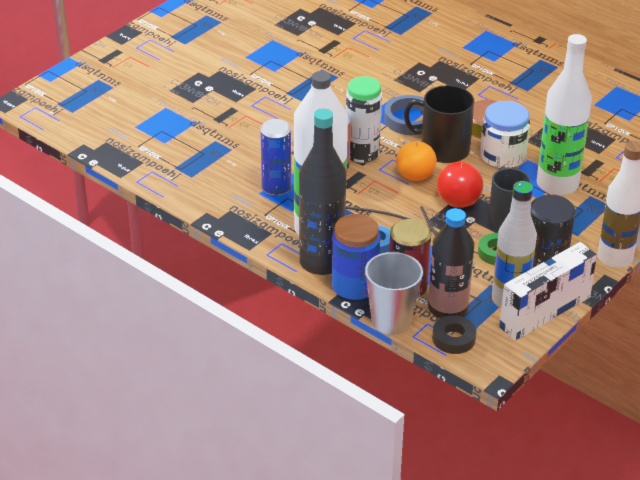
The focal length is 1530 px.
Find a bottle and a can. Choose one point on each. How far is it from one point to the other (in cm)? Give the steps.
Bottle: pixel (565, 124), depth ≈ 262.2 cm
Can: pixel (551, 226), depth ≈ 249.8 cm
Gap across the image ≈ 18.0 cm
Depth gap = 262.2 - 249.8 = 12.4 cm
Straight-line distance = √(gap across the image² + depth gap²) = √(18.0² + 12.4²) = 21.9 cm
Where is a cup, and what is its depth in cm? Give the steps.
Position in the image: (393, 290)
Edges: (394, 252), (394, 333)
Size in the image = 333 - 252 = 81 px
True size ≈ 12.9 cm
Distance from the camera = focal length × true size / size in the image = 1530 × 12.9 / 81 = 243.7 cm
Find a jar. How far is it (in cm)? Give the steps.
Position in the image: (505, 134)
Edges: (502, 165), (508, 101)
Size in the image = √((508 - 502)² + (165 - 101)²) = 64 px
True size ≈ 11.5 cm
Distance from the camera = focal length × true size / size in the image = 1530 × 11.5 / 64 = 274.9 cm
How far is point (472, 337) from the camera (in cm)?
241.2
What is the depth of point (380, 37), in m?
3.107
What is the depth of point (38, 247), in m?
2.447
